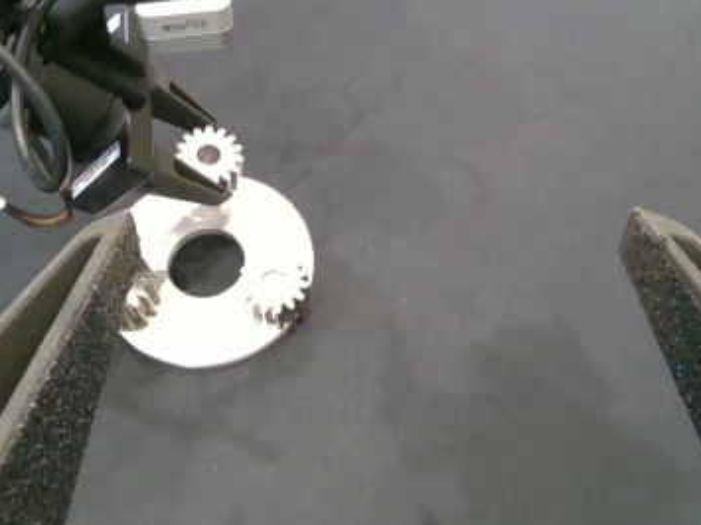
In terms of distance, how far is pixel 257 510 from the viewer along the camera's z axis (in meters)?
0.350

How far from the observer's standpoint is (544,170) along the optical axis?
461 millimetres

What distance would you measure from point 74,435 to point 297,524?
11.13 inches

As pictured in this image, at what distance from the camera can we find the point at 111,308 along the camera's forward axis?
0.108 metres

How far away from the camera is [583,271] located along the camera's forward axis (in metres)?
0.425

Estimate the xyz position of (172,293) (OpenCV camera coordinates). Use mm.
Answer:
(-113, 19, 401)

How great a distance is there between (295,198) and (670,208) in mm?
258

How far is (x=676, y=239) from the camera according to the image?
113 mm

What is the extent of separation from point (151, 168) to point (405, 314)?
182mm

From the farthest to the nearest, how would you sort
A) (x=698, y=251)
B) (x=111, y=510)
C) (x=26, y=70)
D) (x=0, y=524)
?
(x=111, y=510) → (x=26, y=70) → (x=698, y=251) → (x=0, y=524)

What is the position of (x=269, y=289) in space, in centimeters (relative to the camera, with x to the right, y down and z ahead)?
(-5.0, 1.6, 39.3)

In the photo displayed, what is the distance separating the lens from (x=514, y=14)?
0.535 m

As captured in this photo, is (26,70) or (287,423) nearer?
(26,70)

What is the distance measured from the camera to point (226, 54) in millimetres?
506

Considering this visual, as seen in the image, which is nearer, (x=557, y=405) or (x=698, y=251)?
(x=698, y=251)

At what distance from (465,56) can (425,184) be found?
0.426 ft

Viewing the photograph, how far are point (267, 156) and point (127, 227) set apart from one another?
35.2 centimetres

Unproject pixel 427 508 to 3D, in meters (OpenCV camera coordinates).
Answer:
(0.042, 0.135, 0.354)

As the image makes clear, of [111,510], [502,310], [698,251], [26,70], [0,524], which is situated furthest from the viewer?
[502,310]

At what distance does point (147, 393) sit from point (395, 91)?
285mm

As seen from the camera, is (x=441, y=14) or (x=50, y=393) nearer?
(x=50, y=393)

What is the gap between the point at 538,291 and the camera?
417 mm

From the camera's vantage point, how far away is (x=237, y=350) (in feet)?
1.263
